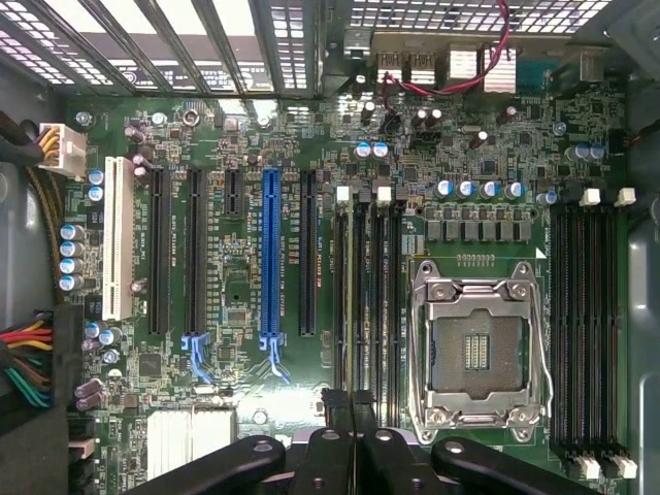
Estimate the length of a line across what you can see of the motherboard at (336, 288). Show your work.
Real size ~ 31.4 cm
Opposite edges: (67, 288), (625, 288)
Size in the image = 625 - 67 = 558 px
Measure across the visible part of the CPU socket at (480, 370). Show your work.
Real size ~ 8.3 cm
Opposite edges: (480, 279), (480, 427)
Size in the image = 427 - 279 = 148 px
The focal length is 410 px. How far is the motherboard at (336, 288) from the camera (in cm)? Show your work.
Distance = focal length * real size / size in the image = 410 * 31.4 / 558 = 23.1 cm
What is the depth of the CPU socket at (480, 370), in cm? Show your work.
Distance = focal length * real size / size in the image = 410 * 8.3 / 148 = 23.0 cm
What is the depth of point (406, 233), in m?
0.232
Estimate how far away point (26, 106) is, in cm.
20.5
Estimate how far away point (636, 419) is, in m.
0.230
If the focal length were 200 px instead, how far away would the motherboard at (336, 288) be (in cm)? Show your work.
Distance = focal length * real size / size in the image = 200 * 31.4 / 558 = 11.3 cm
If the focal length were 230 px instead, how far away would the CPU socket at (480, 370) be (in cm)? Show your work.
Distance = focal length * real size / size in the image = 230 * 8.3 / 148 = 12.9 cm
